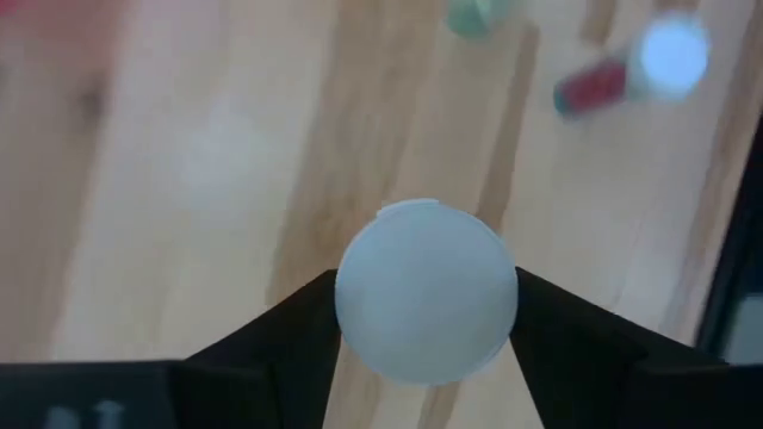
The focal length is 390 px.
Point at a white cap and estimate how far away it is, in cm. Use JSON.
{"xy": [427, 272], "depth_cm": 9.2}
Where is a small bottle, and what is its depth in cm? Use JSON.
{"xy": [658, 67], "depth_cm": 14.2}
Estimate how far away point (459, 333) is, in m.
0.092
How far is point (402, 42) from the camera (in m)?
0.191
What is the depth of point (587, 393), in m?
0.067
